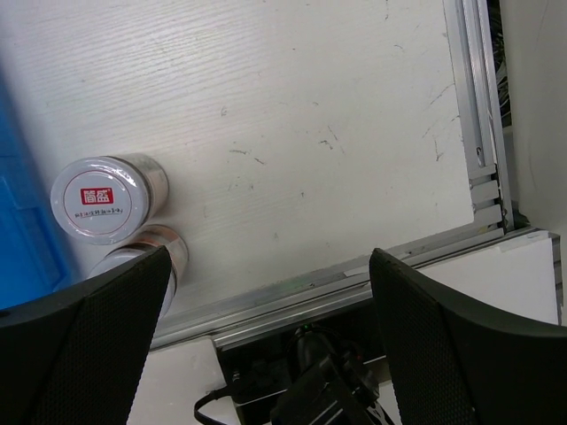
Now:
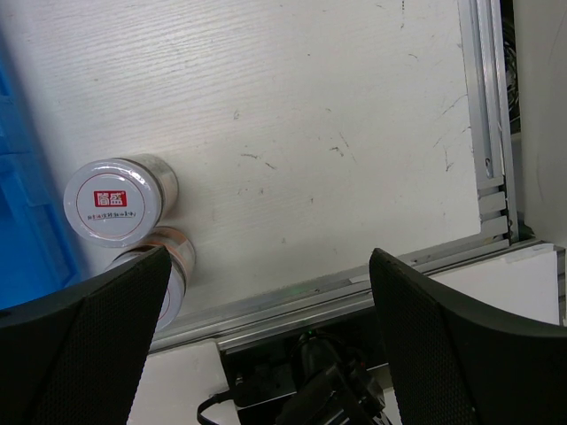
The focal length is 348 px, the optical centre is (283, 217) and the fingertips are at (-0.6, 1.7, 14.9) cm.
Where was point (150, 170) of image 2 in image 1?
[136, 167]
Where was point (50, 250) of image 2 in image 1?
[39, 251]
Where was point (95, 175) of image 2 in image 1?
[81, 173]
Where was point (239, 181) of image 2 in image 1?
[229, 177]
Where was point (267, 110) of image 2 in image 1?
[254, 105]
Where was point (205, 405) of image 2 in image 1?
[203, 401]
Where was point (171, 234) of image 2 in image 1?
[162, 231]
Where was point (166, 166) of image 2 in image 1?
[156, 164]
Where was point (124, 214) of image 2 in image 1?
[111, 210]
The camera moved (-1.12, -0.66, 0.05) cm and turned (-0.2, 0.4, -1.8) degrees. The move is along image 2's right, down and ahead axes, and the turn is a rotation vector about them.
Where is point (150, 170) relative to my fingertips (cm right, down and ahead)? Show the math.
Match in image 1: (136, 167)
Lens distortion: small
With the camera's turn undone = (136, 167) rotated by (0.2, -0.4, 1.8) degrees = (135, 161)
Shift in x = 135 - 150 = -15 px
Pixels from centre = 135 - 283 = -148 px
Depth = (focal length * move right - pixels from centre * move ahead) / shift = (348 * (-1.12) - (-148) * 0.05) / (-15) = (-389.76 - (-7.4)) / (-15) = -382.36 / (-15) = 25.5 cm
Right of the camera = (x - centre x) * depth / focal length = (150 - 283) * 25.5 / 348 = -9.7 cm
Down from the camera = (y - centre y) * depth / focal length = (170 - 217) * 25.5 / 348 = -3.4 cm
Offset = (right, down, depth) - fingertips = (-9.7, -3.4, 25.5) - (-0.6, 1.7, 14.9) = (-9.1, -5.1, 10.6) cm
Would the fingertips close on that exact spot? no
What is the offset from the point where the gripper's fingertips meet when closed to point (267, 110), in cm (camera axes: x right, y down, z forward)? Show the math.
Match in image 1: (254, 105)
Lens distortion: small
With the camera's turn undone = (254, 105) rotated by (0.2, -0.4, 1.8) degrees = (255, 103)
Shift in x = 255 - 267 = -12 px
Pixels from centre = 255 - 283 = -28 px
Depth = (focal length * move right - pixels from centre * move ahead) / shift = (348 * (-1.12) - (-28) * 0.05) / (-12) = (-389.76 - (-1.4)) / (-12) = -388.36 / (-12) = 32.4 cm
Right of the camera = (x - centre x) * depth / focal length = (267 - 283) * 32.4 / 348 = -1.5 cm
Down from the camera = (y - centre y) * depth / focal length = (110 - 217) * 32.4 / 348 = -10.0 cm
Offset = (right, down, depth) - fingertips = (-1.5, -10.0, 32.4) - (-0.6, 1.7, 14.9) = (-0.9, -11.7, 17.5) cm
Would the fingertips close on that exact spot? no
